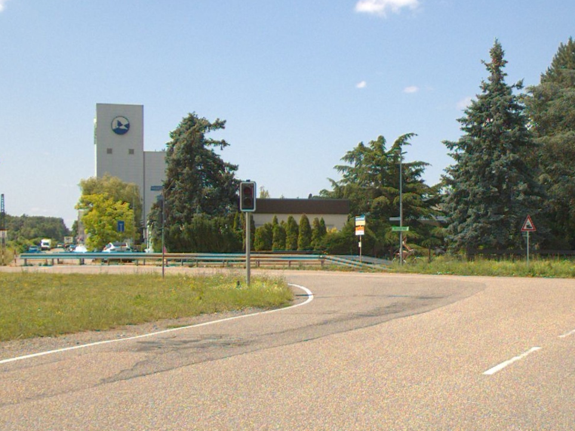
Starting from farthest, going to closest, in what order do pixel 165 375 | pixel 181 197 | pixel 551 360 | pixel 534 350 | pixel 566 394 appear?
pixel 181 197
pixel 534 350
pixel 551 360
pixel 165 375
pixel 566 394

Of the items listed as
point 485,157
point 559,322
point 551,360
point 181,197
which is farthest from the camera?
point 181,197

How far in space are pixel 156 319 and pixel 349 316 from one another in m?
3.62

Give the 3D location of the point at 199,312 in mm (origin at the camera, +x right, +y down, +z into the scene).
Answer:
(-1748, 1849, 19553)

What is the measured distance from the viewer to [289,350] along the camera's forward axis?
12.8m

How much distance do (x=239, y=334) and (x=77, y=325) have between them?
3030 millimetres

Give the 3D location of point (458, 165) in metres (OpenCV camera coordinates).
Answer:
(12.05, -3.41, 67.21)

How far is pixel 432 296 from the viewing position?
79.6 ft

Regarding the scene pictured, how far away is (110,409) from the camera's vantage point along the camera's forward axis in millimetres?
8529

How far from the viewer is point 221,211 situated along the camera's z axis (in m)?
68.4

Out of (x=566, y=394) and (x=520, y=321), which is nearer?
(x=566, y=394)

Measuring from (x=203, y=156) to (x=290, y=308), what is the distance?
168 feet

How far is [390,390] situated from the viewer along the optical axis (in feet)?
31.3

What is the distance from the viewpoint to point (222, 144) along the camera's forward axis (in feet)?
233

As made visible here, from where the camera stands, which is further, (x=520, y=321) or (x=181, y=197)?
(x=181, y=197)

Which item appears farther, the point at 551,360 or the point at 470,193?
the point at 470,193

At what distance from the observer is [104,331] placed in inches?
645

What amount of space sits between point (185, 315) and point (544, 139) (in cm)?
5352

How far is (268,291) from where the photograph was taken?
80.4 ft

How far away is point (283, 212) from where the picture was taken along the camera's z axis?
240 ft

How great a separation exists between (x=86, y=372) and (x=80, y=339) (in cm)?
434

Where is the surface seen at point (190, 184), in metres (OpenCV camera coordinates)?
(-6.70, -2.02, 68.71)

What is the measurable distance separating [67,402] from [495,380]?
440 cm
